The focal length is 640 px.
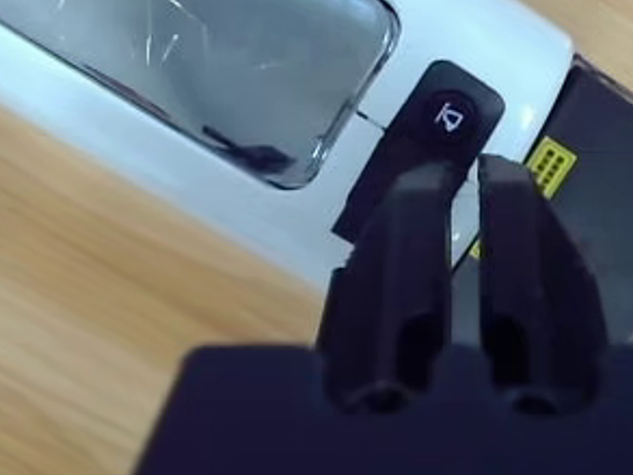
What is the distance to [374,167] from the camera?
0.15 meters

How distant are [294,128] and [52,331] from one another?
0.30m

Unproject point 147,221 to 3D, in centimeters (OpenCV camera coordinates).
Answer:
(-9.2, -1.0, 38.9)

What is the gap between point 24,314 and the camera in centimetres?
40.7

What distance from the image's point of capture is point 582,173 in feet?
0.62

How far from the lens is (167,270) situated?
1.287 feet

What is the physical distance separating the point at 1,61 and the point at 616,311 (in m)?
0.18

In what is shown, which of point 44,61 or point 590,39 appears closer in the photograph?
point 44,61

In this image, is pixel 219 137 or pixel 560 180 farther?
pixel 560 180

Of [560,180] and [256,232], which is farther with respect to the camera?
[560,180]

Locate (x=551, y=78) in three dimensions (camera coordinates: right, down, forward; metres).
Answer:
(0.056, -0.039, 0.146)

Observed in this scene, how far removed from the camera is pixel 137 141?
163 millimetres

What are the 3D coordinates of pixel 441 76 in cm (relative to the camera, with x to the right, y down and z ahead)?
(2.8, -3.6, 14.2)

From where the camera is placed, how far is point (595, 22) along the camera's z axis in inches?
13.15

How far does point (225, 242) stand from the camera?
0.39m

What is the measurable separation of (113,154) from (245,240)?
37mm

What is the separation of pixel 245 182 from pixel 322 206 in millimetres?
19

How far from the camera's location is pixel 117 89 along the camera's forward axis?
15.7 cm

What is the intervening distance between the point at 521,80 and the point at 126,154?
0.10 m

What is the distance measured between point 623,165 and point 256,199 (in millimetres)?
113

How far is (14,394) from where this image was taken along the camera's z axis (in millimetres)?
415

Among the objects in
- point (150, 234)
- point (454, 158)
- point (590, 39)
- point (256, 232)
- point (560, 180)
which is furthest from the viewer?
point (150, 234)

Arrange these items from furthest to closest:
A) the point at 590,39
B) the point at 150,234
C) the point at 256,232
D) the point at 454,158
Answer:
the point at 150,234 > the point at 590,39 > the point at 256,232 > the point at 454,158
